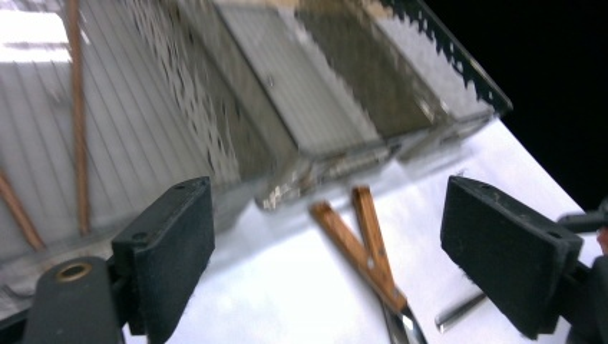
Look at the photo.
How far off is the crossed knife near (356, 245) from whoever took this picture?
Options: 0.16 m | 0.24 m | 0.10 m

0.24 m

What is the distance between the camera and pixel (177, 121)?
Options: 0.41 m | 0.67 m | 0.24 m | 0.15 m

0.24 m

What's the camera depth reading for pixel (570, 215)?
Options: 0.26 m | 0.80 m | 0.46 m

0.26 m

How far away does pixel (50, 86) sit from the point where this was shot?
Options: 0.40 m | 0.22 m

0.22 m

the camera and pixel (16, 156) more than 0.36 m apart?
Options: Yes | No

No

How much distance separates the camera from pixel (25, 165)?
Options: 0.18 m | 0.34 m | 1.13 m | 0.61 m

0.18 m

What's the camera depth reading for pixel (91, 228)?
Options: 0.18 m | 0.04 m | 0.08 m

0.18 m

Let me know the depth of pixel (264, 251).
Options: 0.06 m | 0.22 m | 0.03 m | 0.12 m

0.22 m

